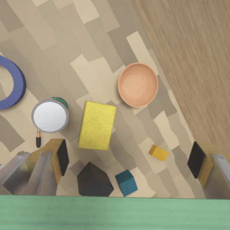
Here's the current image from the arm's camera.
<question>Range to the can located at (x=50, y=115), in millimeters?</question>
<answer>About 225 mm.</answer>
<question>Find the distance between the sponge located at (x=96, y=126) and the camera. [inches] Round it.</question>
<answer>14 in or so.</answer>
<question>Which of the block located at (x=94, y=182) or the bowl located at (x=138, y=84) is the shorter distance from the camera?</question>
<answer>The block is nearer the lens.</answer>
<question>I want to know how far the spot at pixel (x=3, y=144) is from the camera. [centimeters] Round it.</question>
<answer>I'd estimate 33 cm.</answer>
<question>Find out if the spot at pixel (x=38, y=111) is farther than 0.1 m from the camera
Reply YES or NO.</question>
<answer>YES</answer>
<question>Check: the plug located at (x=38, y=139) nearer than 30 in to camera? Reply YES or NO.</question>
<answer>YES</answer>
